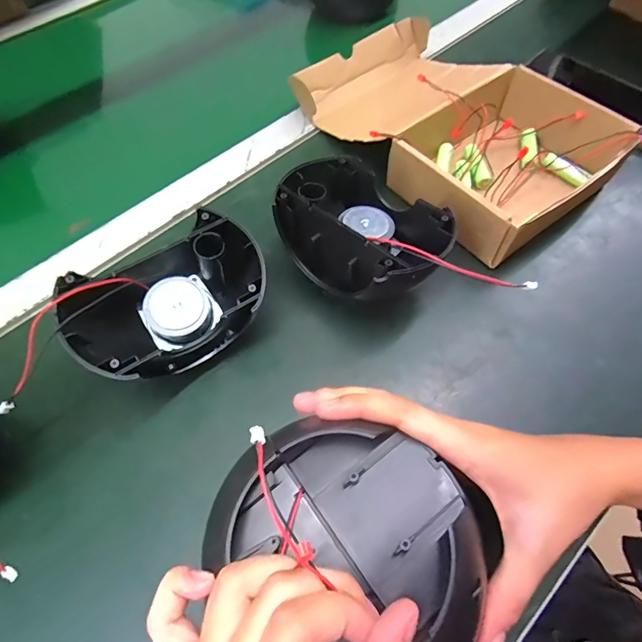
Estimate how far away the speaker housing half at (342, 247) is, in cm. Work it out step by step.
Endpoints: (274, 221), (455, 221)
True span ≈ 14.3 cm
Span in the image = 455 − 274 = 181 px
Focal length ≈ 410 px
Depth = focal length × true span ÷ span in the image = 410 × 14.3 ÷ 181 = 32.4 cm
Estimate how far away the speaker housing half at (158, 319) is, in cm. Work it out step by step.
Endpoints: (79, 363), (256, 244)
True span ≈ 15.6 cm
Span in the image = √((256 − 79)² + (363 − 244)²) = 213 px
Depth = focal length × true span ÷ span in the image = 410 × 15.6 ÷ 213 = 30.0 cm
